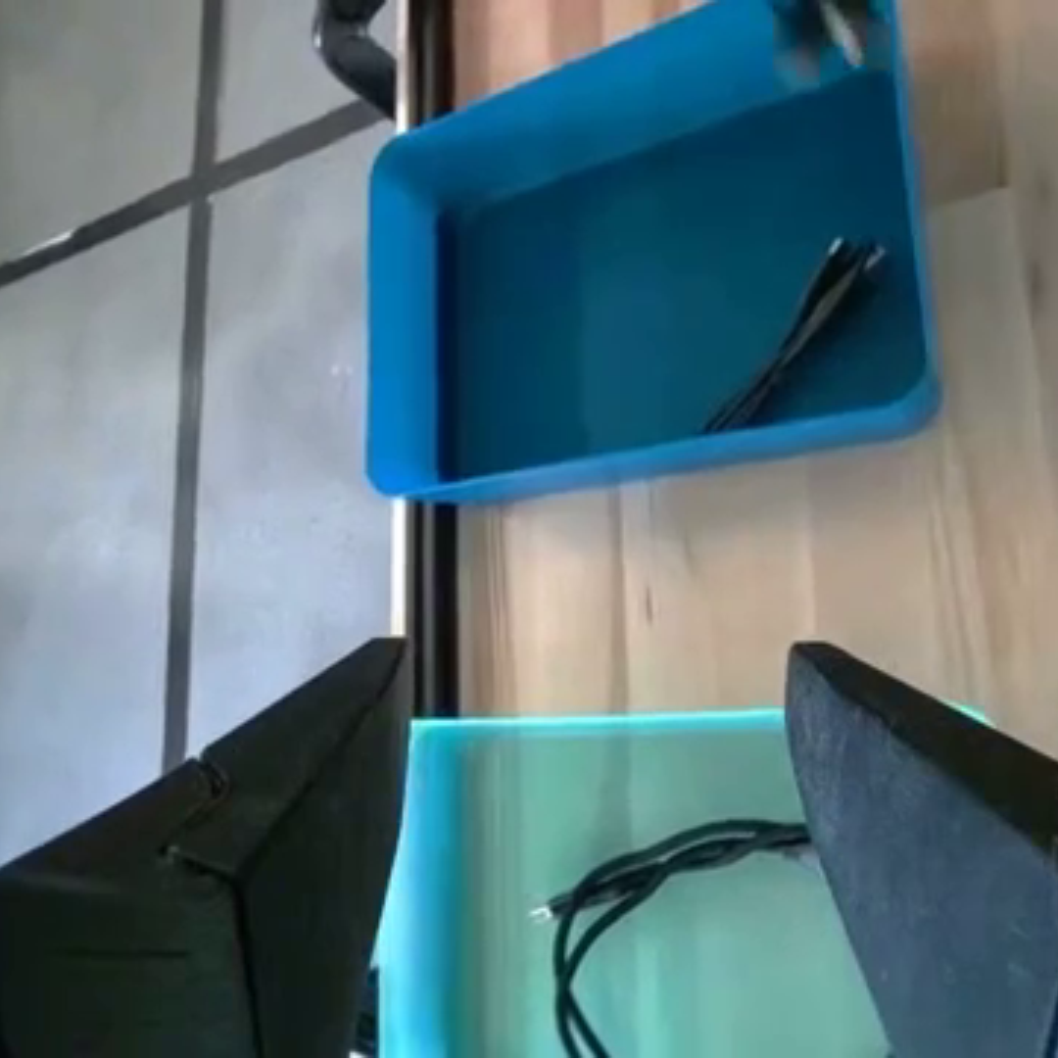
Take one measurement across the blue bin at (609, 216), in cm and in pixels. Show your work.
True size ≈ 25.7 cm
Opposite edges: (371, 284), (918, 206)
Size in the image = √((918 - 371)² + (284 - 206)²) = 553 px
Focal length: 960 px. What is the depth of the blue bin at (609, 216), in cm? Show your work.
Distance from the camera = focal length · true size / size in the image = 960 · 25.7 / 553 = 44.6 cm
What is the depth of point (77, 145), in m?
2.606
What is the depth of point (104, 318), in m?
2.390
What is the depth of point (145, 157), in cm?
241.1
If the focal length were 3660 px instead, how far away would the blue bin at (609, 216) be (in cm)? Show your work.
Distance from the camera = focal length · true size / size in the image = 3660 · 25.7 / 553 = 170.1 cm
